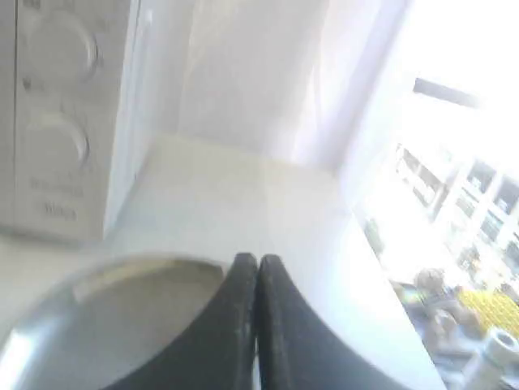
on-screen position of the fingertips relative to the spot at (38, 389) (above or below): Above.
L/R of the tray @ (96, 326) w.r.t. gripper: Left.
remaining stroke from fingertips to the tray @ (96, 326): 15.4 centimetres.
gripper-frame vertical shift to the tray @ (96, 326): 14.6 centimetres down.
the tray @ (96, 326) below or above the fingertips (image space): Below.
